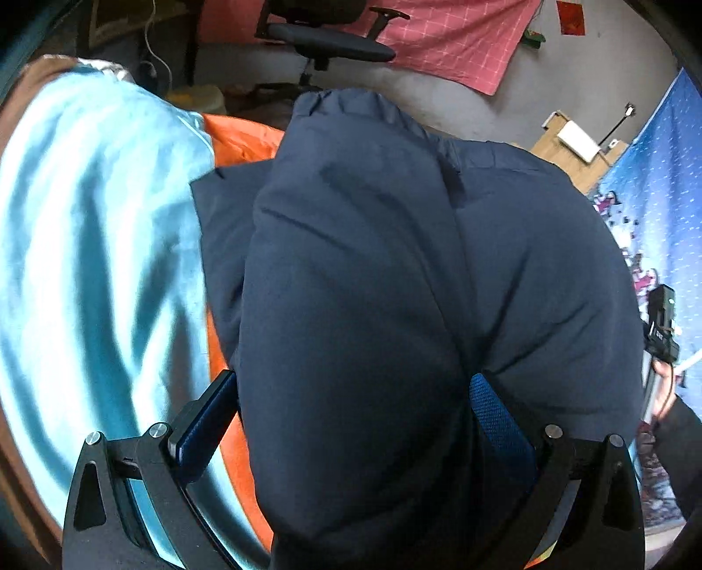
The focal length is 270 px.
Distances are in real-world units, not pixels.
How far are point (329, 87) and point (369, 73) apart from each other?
0.851 feet

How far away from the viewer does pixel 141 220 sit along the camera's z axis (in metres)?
0.122

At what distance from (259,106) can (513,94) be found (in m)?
1.803

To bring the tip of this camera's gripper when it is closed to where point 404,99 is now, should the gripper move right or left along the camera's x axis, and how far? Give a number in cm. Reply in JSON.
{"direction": "right", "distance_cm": 34.3}

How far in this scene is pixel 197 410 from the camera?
0.246 ft

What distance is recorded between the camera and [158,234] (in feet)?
0.426

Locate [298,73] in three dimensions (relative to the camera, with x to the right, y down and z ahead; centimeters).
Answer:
(-30.3, -125.0, 111.1)

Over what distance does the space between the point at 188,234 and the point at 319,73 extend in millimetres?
1640

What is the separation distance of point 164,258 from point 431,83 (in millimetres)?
1912

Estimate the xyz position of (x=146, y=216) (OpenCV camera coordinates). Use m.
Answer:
(-0.126, -0.049, 0.125)

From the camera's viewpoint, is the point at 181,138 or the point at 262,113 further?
the point at 262,113

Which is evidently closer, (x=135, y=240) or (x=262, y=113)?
(x=135, y=240)

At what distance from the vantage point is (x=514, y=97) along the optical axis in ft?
4.428

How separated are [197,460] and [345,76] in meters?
1.794

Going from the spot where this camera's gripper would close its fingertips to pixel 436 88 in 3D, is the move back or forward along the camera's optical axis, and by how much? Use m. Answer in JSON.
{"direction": "forward", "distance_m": 1.212}

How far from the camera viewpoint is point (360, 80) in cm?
125.8

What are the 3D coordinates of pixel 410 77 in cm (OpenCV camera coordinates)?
(37.0, -138.4, 126.4)

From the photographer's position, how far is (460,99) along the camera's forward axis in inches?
55.83

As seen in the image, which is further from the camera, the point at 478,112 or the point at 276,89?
the point at 478,112

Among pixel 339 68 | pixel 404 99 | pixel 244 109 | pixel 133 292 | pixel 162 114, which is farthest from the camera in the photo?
pixel 404 99

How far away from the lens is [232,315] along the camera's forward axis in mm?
126

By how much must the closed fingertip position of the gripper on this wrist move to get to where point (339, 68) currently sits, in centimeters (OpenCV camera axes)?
(-7.4, -137.8, 103.9)

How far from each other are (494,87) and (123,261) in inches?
82.17

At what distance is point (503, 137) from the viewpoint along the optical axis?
1.714m

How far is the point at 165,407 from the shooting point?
11.3 cm

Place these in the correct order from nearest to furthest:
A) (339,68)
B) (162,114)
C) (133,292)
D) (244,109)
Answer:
1. (133,292)
2. (162,114)
3. (244,109)
4. (339,68)

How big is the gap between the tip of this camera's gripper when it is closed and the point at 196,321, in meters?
0.094
